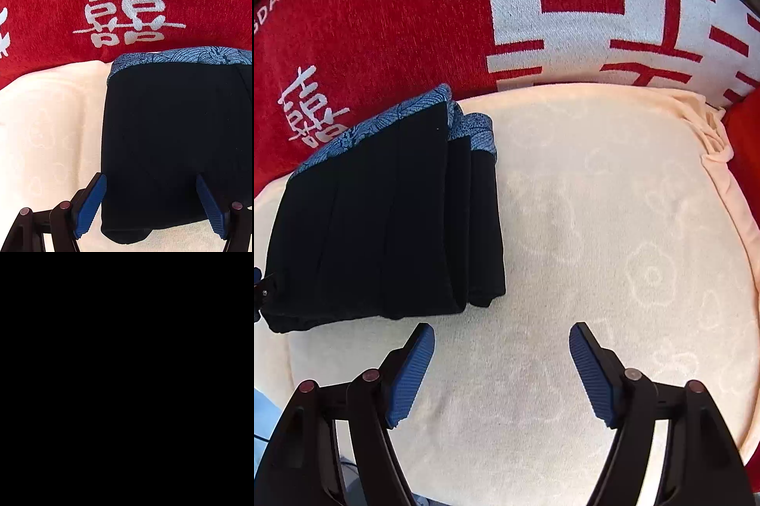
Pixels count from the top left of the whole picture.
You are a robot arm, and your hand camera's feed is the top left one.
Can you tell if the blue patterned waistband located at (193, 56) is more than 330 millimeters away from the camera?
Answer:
No.
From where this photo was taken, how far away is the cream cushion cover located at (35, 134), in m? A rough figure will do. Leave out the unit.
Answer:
0.26
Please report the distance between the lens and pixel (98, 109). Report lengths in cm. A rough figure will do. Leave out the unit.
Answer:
25
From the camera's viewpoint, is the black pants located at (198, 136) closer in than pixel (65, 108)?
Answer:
Yes.
